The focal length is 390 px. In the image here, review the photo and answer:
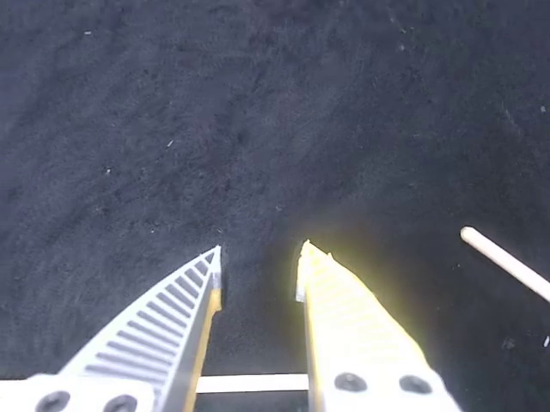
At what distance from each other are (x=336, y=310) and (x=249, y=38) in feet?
0.380

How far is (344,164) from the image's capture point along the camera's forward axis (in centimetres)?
16.2

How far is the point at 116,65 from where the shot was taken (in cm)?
15.9

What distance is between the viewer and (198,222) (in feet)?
0.521

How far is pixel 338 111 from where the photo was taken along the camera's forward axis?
162mm

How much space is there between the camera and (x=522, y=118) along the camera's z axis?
0.166 metres

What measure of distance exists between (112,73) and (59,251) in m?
0.074

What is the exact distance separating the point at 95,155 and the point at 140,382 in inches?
4.23

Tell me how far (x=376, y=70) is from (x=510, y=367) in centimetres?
13.6

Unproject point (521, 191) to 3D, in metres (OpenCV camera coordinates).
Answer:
(0.108, -0.004, 0.165)

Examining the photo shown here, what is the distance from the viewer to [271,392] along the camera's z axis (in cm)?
15.8

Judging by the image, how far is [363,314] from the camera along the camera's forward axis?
98 mm

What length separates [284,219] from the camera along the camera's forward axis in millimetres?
160

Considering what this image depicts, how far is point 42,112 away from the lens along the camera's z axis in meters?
0.157

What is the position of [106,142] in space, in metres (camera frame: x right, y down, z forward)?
(-0.064, -0.023, 0.158)

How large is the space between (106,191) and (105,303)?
1.76 inches

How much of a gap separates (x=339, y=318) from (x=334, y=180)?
2.96 inches

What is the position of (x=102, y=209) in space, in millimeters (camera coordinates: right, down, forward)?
(-65, 4, 157)
